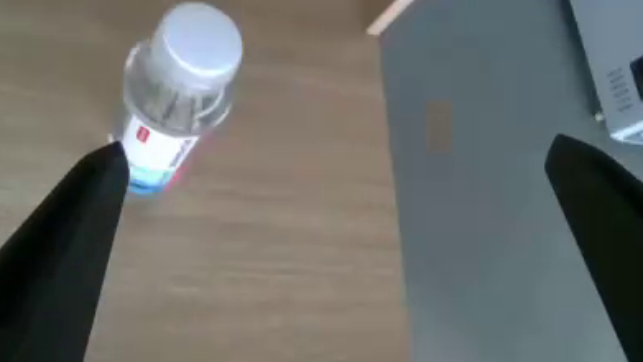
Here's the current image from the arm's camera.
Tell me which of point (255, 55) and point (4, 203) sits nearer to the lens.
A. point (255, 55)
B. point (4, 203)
B.
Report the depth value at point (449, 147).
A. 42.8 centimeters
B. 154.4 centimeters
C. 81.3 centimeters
B.
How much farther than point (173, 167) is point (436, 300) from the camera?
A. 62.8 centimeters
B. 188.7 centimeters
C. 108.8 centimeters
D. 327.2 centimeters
C.
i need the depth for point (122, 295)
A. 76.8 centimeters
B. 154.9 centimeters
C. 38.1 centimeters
C.
